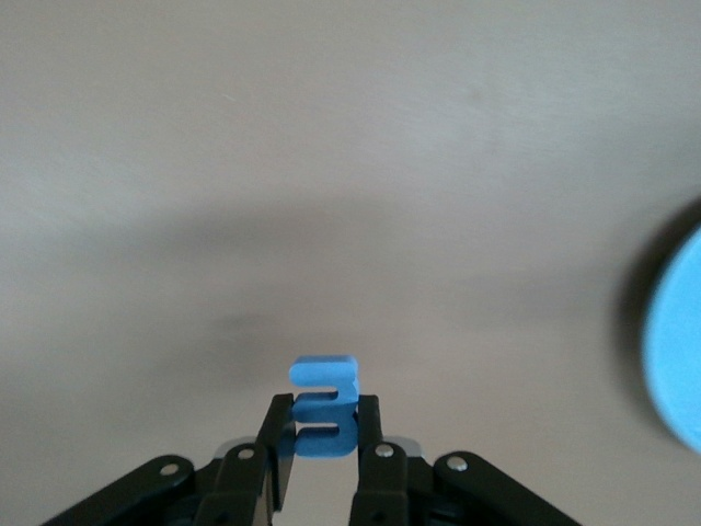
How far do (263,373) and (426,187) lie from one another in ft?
0.534

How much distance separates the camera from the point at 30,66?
0.249m

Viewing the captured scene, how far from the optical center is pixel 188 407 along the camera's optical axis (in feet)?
0.963

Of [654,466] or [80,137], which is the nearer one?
[80,137]

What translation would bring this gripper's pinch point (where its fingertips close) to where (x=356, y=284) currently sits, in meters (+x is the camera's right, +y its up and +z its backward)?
(0.013, 0.047, -0.110)

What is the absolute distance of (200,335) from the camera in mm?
283

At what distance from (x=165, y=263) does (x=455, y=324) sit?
0.631 feet

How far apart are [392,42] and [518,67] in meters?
0.075

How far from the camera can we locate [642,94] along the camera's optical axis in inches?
9.74

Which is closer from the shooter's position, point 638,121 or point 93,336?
point 638,121

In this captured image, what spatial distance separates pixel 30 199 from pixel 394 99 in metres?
0.236

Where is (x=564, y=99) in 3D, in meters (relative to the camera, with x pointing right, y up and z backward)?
(0.125, 0.098, -0.249)

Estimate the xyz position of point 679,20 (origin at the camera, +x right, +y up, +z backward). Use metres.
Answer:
(0.185, 0.138, -0.239)

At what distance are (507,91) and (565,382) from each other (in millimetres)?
194

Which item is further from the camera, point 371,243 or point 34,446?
point 34,446

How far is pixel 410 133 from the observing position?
254 millimetres

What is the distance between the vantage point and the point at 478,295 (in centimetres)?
27.5

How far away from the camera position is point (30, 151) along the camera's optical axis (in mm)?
259

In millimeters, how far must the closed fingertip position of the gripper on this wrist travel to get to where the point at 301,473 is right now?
168

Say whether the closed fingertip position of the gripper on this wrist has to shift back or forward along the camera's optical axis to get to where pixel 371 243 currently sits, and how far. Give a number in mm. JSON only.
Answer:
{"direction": "forward", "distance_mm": 104}

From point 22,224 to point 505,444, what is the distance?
35.4 cm

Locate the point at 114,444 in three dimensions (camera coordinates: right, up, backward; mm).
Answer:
(-171, -129, -301)

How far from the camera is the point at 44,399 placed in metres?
0.294

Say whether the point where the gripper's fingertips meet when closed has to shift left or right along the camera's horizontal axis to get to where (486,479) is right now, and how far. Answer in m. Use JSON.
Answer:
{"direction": "right", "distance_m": 0.043}

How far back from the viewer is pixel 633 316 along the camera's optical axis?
0.900 ft
